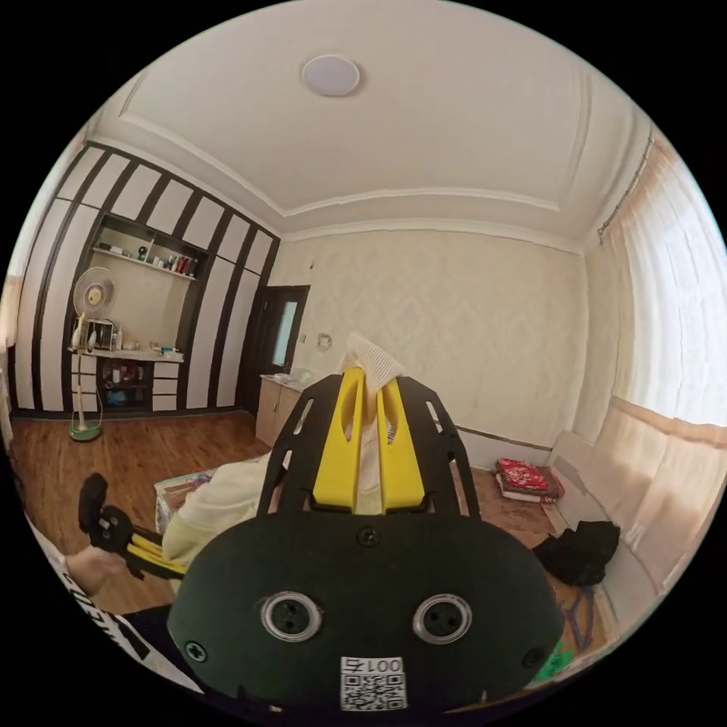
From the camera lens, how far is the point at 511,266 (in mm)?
2228

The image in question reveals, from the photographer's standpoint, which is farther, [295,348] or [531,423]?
[295,348]

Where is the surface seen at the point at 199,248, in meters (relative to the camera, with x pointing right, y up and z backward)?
(-2.507, 1.812, -2.339)

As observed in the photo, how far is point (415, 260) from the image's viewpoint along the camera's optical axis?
8.915 ft

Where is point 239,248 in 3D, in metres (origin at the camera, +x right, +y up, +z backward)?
(-2.161, 2.072, -2.952)

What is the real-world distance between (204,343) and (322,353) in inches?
77.71

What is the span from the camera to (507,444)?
7.069 feet

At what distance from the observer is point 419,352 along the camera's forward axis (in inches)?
102.59

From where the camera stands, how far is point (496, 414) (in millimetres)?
2220

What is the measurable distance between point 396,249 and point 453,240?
843 millimetres

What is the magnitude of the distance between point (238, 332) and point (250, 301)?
60.2 cm

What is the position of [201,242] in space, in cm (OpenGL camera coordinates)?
(-249.6, 192.1, -234.4)

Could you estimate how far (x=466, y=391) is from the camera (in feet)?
7.766

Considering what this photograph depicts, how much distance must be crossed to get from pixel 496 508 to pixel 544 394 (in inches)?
57.83

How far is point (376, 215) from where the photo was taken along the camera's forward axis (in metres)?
2.840

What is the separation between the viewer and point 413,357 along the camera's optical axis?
8.637ft

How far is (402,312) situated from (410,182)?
1.784m

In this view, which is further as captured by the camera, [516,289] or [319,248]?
[319,248]

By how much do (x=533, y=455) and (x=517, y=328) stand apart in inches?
62.10

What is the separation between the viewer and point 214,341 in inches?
118.42
